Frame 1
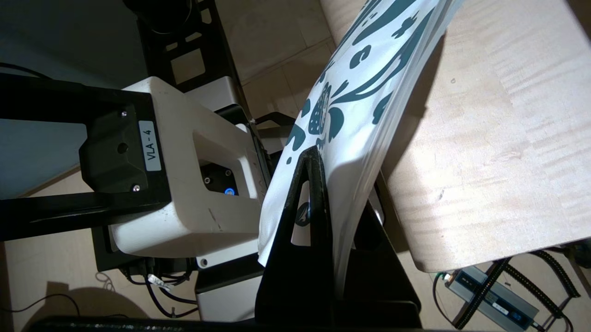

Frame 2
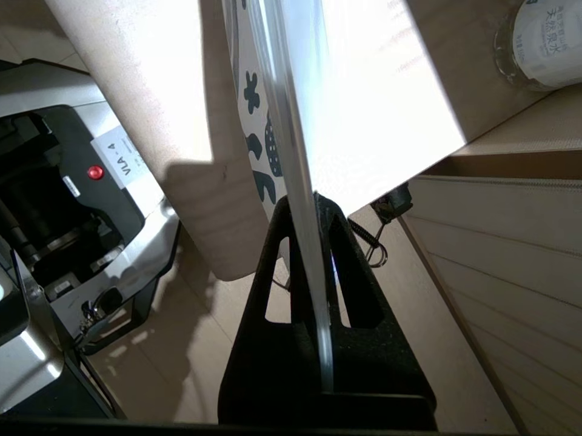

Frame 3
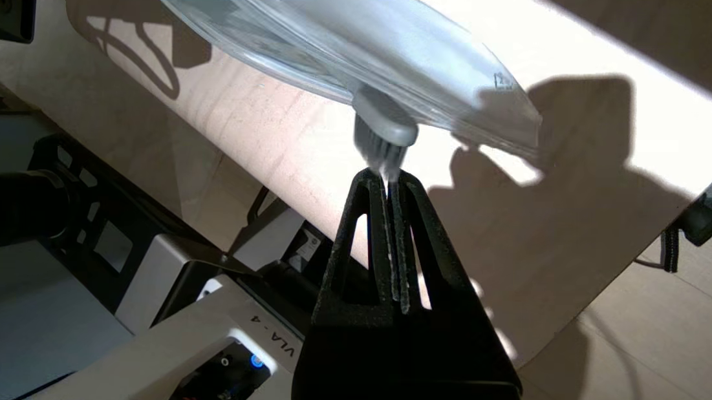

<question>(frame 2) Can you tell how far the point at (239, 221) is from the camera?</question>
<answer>approximately 0.263m</answer>
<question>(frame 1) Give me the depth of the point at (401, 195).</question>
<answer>approximately 0.302m</answer>
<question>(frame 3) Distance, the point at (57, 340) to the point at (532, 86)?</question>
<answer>approximately 1.308m</answer>
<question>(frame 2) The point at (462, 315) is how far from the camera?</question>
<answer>approximately 1.149m</answer>
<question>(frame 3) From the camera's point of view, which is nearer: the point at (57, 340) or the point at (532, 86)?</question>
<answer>the point at (532, 86)</answer>
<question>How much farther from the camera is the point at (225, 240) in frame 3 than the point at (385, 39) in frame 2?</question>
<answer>1.063m</answer>
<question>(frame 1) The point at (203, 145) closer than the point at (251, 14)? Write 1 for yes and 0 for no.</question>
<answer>1</answer>
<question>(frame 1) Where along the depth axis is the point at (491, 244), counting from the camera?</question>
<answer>approximately 0.264m</answer>
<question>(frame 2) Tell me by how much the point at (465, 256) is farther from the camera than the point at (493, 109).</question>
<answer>approximately 0.623m</answer>
